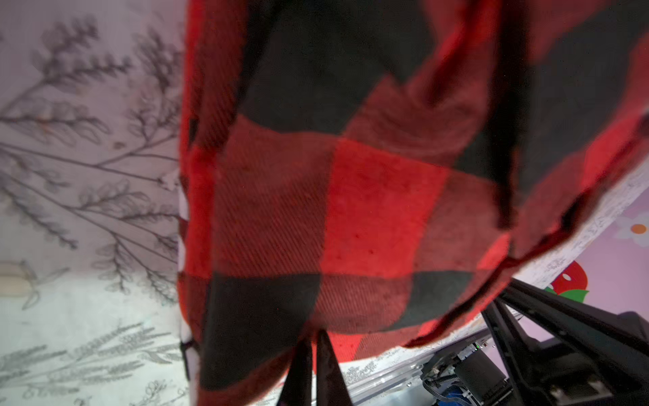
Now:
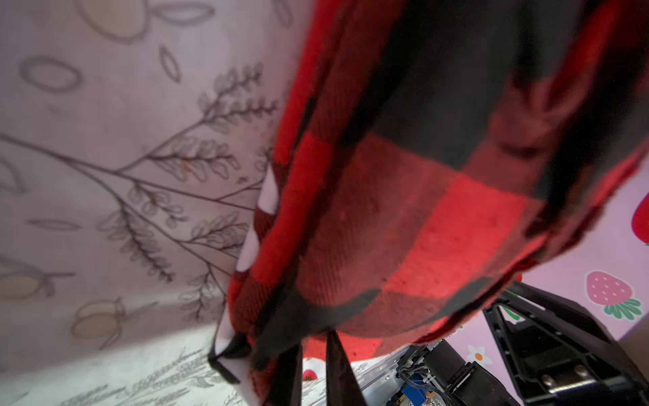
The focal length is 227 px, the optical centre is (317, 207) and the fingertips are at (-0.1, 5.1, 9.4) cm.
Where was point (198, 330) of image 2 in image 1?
[128, 302]
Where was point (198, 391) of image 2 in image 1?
[154, 366]
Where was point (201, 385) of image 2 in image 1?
[156, 360]
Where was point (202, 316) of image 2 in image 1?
[128, 288]
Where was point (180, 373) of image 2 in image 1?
[125, 345]
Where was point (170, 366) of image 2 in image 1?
[111, 336]
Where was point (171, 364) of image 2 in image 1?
[110, 334]
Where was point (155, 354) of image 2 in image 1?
[87, 321]
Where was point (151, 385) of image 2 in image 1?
[96, 352]
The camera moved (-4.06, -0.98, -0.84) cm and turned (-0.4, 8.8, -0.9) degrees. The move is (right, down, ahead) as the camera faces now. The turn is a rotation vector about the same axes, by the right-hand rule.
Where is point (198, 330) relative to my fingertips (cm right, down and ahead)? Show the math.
Same point in image 1: (128, 302)
Lens distortion: small
Corrected for the turn = (128, 302) rotated by (0.4, -8.8, 0.9) degrees = (59, 312)
Parallax in x = 59 - 198 = -139 px
Pixels from centre = 59 - 317 = -258 px
Depth = (focal length * move right - pixels from centre * move ahead) / parallax = (227 * (-4.06) - (-258) * (-0.84)) / (-139) = (-921.62 - 216.72) / (-139) = -1138.34 / (-139) = 8.2 cm
Right of the camera ≈ -4.3 cm
Down from the camera ≈ 4.1 cm
Offset = (right, down, depth) - fingertips = (-4.3, 4.1, 8.2) - (-0.1, 5.1, 9.4) = (-4.2, -1.0, -1.2) cm
Between the fingers? maybe
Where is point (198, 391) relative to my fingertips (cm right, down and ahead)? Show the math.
Same point in image 1: (154, 366)
Lens distortion: small
Corrected for the turn = (154, 366) rotated by (0.4, -8.8, 0.9) degrees = (92, 382)
Parallax in x = 92 - 198 = -106 px
Pixels from centre = 92 - 317 = -225 px
Depth = (focal length * move right - pixels from centre * move ahead) / parallax = (227 * (-4.06) - (-225) * (-0.84)) / (-106) = (-921.62 - 189) / (-106) = -1110.62 / (-106) = 10.5 cm
Right of the camera ≈ -5.5 cm
Down from the camera ≈ 8.0 cm
Offset = (right, down, depth) - fingertips = (-5.5, 8.0, 10.5) - (-0.1, 5.1, 9.4) = (-5.4, 2.9, 1.1) cm
Between the fingers? no
